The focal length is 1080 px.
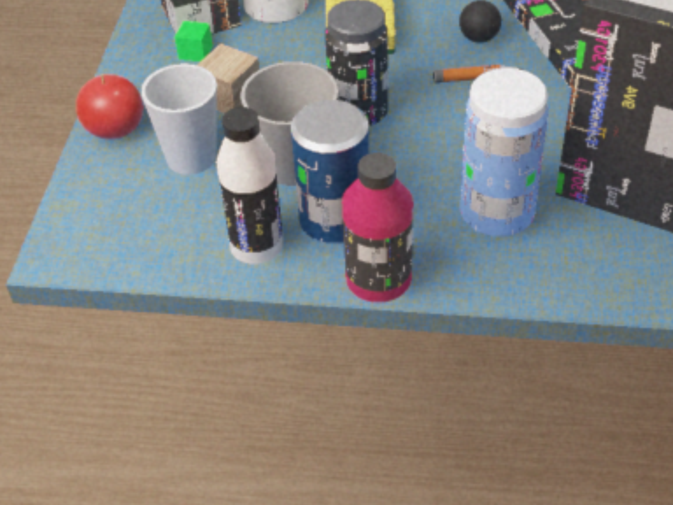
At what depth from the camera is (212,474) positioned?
69.89 inches

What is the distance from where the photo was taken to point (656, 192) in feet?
3.13

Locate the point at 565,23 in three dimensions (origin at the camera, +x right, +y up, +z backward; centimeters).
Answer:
(24.8, 24.8, -116.0)

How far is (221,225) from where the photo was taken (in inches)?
39.67

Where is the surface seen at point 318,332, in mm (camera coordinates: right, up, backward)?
(-33, -143, -1958)

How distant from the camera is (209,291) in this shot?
3.132 ft

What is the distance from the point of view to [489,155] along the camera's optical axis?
2.980 feet

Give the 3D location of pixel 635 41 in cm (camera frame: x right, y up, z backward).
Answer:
(23.9, 16.9, -85.6)

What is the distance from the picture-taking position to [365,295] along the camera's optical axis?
936mm

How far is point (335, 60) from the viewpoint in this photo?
1029 millimetres

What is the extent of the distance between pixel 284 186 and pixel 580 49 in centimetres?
31.2

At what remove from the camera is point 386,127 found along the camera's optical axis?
3.576ft

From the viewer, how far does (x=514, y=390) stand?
1.86m
